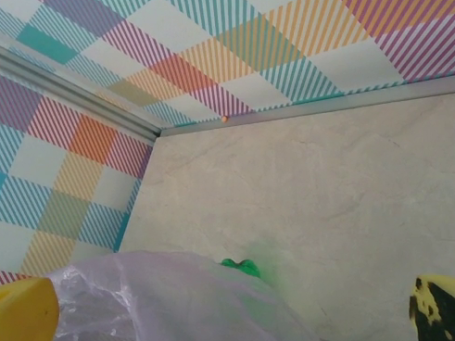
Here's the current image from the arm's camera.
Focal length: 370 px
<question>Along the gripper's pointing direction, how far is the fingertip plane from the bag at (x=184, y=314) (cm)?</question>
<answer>Around 3.1 cm to go.</answer>
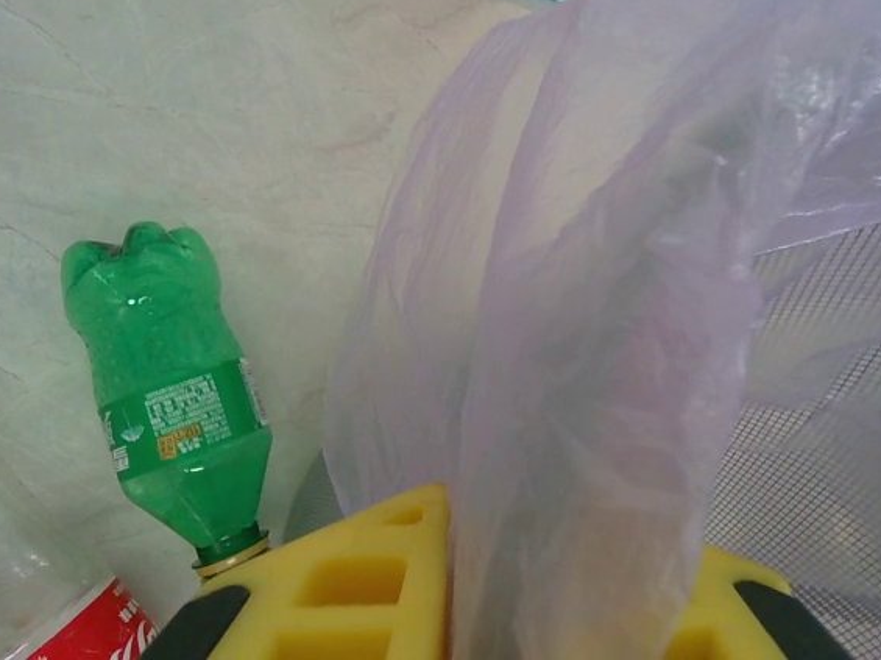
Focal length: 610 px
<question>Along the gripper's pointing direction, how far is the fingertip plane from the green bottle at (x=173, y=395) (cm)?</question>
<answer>Around 13.1 cm to go.</answer>
